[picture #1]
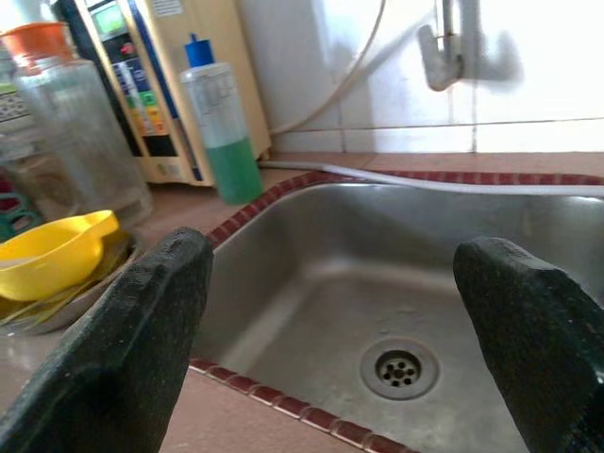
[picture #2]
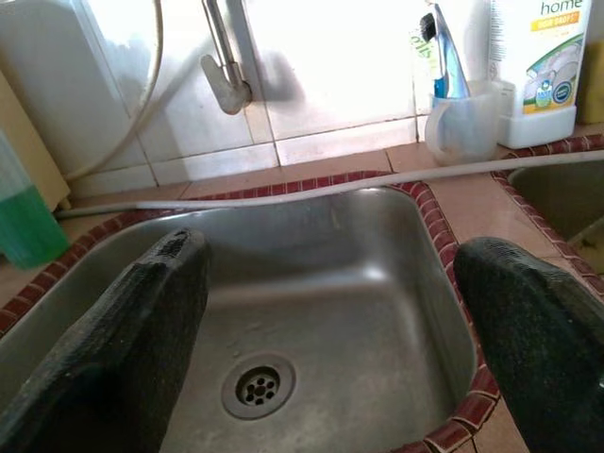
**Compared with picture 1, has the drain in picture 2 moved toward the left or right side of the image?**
left

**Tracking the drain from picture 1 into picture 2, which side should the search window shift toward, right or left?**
left

